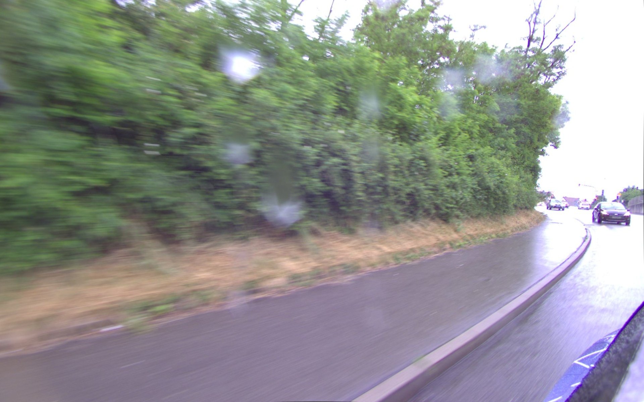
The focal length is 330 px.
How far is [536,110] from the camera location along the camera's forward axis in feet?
62.3

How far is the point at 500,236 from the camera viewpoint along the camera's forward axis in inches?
451

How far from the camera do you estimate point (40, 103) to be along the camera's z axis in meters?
4.06

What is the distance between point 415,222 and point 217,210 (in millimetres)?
5526

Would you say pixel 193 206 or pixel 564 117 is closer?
pixel 193 206

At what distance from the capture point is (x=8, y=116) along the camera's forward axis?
12.1ft

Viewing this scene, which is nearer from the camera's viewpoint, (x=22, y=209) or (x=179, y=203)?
(x=22, y=209)

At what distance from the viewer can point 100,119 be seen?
13.7 ft

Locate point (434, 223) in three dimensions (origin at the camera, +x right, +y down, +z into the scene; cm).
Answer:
(337, 74, 956)

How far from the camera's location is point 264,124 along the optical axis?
542cm

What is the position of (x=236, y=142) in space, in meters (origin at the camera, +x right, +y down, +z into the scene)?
(-1.25, -0.82, 5.15)

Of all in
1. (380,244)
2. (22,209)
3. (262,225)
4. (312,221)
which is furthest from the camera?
(380,244)

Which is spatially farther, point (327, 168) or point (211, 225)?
point (327, 168)

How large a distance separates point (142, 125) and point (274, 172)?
2262 millimetres

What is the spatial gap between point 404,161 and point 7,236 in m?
7.21

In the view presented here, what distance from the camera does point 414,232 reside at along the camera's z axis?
8.31 m

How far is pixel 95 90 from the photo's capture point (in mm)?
4122

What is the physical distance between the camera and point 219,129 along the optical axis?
5.05 metres

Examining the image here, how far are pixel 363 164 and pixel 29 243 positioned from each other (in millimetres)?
5338

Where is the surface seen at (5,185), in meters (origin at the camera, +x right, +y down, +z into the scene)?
(-3.01, -0.11, 3.20)

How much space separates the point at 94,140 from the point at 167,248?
67.1 inches

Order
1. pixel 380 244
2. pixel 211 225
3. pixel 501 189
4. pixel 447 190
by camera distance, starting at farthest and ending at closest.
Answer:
pixel 501 189 → pixel 447 190 → pixel 380 244 → pixel 211 225

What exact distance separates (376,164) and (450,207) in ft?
14.1
